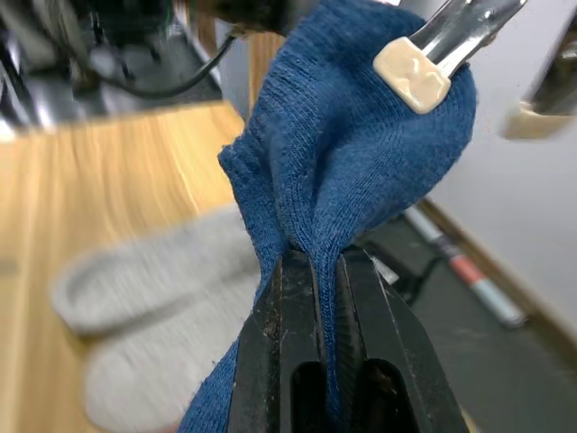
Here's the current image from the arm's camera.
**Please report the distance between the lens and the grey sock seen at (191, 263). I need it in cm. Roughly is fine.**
30

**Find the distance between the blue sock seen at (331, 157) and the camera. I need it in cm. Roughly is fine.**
11

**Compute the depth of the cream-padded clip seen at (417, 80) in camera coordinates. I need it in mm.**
106

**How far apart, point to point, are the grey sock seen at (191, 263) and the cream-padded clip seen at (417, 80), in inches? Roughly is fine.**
9

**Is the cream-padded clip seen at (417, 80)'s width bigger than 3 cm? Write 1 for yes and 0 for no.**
0

